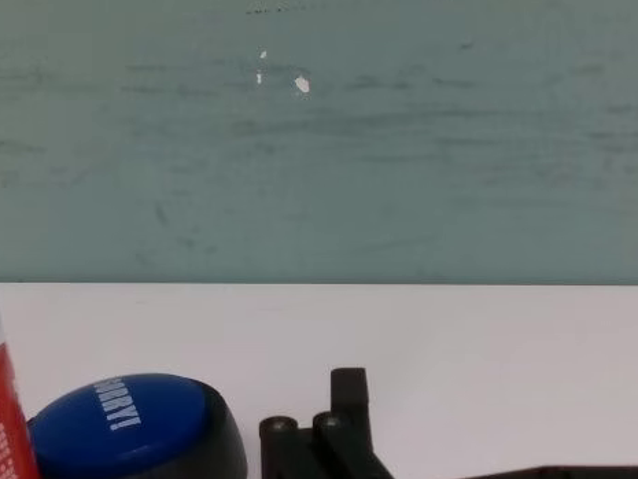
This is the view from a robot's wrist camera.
**Question:** the spot at [13, 240] further from lens than the button @ [137, 459]
Options: Yes | No
**Answer:** Yes

**Question:** Where along the depth axis is the spot at [592, 216], counting from the camera?
Options: 0.466 m | 0.234 m
**Answer:** 0.466 m

**Question:** Estimate how far from the lens the spot at [339, 73] is.
Options: 0.477 m | 0.857 m
**Answer:** 0.477 m

**Question:** I'd like to know the distance between the button @ [137, 459] and the spot at [339, 73].
Options: 0.271 m | 0.579 m
**Answer:** 0.271 m

**Question:** How far off is the spot at [609, 389] from whoever took this picture?
Options: 0.509 m | 0.180 m | 0.254 m | 0.360 m
**Answer:** 0.360 m

